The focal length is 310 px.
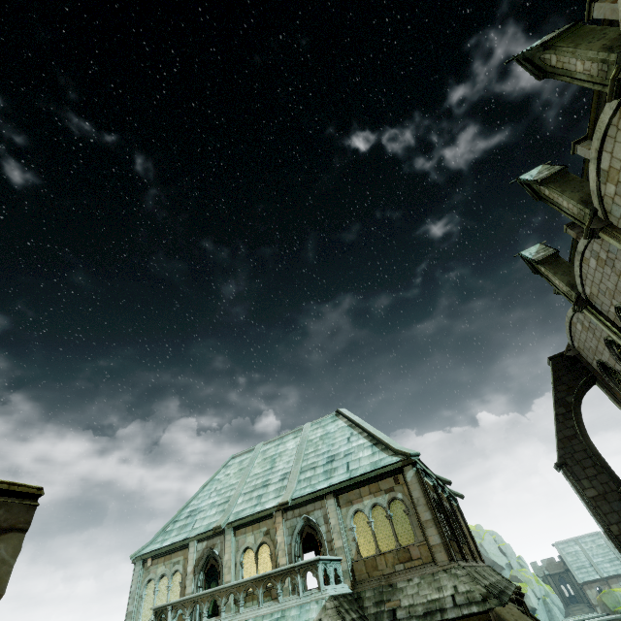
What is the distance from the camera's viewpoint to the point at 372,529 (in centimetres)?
1448

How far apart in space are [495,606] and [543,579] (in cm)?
7626

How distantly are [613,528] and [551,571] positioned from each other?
67.4 metres

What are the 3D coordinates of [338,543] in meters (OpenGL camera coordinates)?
(1.31, -11.02, -14.66)

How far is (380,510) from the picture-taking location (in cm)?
2592

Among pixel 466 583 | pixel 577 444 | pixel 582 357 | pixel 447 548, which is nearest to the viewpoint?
pixel 466 583

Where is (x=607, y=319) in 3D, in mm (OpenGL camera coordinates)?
(15475, -480, -16156)

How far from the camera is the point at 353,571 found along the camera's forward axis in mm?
13906

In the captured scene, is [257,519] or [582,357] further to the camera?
[582,357]

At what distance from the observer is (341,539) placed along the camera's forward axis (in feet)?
48.2

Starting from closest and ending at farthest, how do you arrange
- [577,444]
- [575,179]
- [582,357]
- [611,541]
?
[575,179]
[611,541]
[577,444]
[582,357]

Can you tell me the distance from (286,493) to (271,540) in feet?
7.53

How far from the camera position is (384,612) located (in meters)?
12.0

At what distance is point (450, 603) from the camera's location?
1116 cm

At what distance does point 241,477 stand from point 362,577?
415 inches

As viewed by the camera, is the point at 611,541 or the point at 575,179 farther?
the point at 611,541

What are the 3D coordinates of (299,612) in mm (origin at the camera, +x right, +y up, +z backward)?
(-423, -11468, -11781)

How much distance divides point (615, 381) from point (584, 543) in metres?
66.4

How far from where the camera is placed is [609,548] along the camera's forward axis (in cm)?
5691

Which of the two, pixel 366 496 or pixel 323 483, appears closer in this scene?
pixel 366 496

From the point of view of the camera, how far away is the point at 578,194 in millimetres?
14062

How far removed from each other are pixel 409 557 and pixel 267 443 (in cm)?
1355

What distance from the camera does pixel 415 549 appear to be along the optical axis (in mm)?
13305
